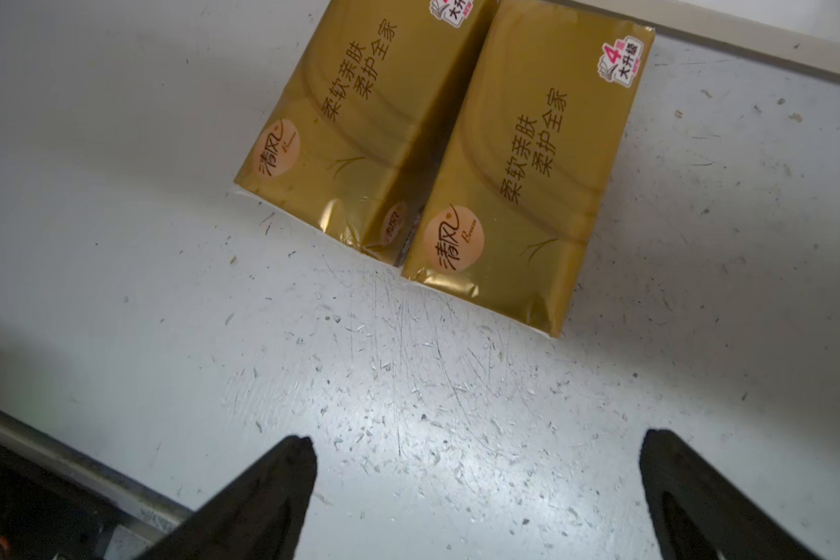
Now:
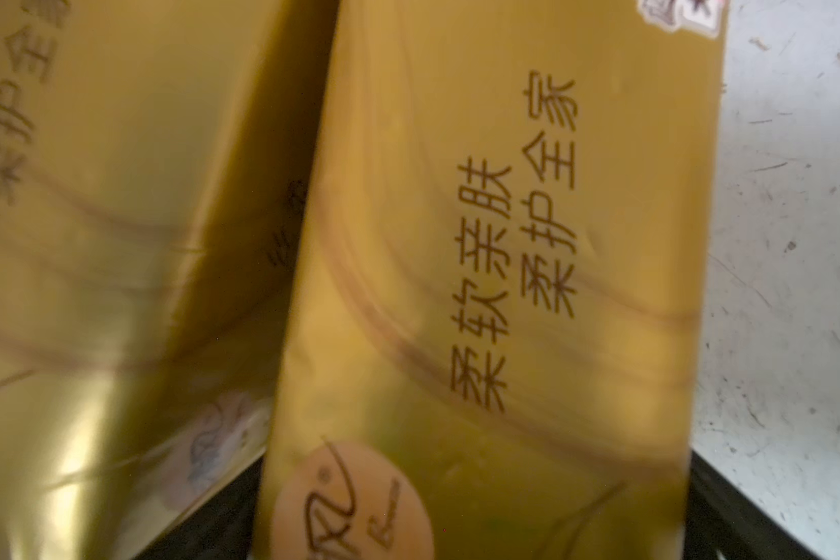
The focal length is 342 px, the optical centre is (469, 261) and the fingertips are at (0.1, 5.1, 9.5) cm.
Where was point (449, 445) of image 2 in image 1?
[496, 211]
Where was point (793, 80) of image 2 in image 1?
[723, 117]
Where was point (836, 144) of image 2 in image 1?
[744, 158]
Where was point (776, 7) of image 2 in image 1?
[720, 73]
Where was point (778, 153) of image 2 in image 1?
[707, 157]
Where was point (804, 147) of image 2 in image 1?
[723, 156]
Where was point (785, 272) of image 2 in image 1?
[699, 225]
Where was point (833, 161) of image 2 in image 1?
[741, 167]
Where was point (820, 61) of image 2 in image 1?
[742, 108]
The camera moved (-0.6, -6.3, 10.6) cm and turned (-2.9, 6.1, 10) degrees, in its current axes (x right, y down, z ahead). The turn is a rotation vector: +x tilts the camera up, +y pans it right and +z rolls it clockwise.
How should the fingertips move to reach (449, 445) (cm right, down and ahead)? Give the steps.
In image 1: (496, 211)
Lens distortion: small, but non-square pixels can throw off triangulation
Estimated depth ≈ 6.1 cm
Right of the camera ≈ -0.4 cm
Down from the camera ≈ 3.1 cm
Offset = (right, down, depth) - fingertips = (-0.4, 3.1, 6.1) - (0.1, 5.1, 9.5) = (-0.5, -2.0, -3.4) cm
Would the fingertips close on that exact spot? no
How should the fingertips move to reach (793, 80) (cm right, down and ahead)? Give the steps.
In image 1: (723, 117)
Lens distortion: small
Corrected for the turn = (723, 117) rotated by (2.9, -6.1, -10) degrees = (648, 69)
Disparity in x = 648 - 793 = -145 px
Pixels from centre = 648 - 469 = 179 px
Depth = (focal length · move right - pixels from centre · move ahead) / disparity = (342 · (-0.6) - 179 · 10.6) / (-145) = (-205.2 - 1897.4) / (-145) = -2102.6 / (-145) = 14.5 cm
Right of the camera ≈ 13.8 cm
Down from the camera ≈ -7.2 cm
Offset = (right, down, depth) - fingertips = (13.8, -7.2, 14.5) - (0.1, 5.1, 9.5) = (13.7, -12.3, 5.0) cm
Would the fingertips close on that exact spot? no
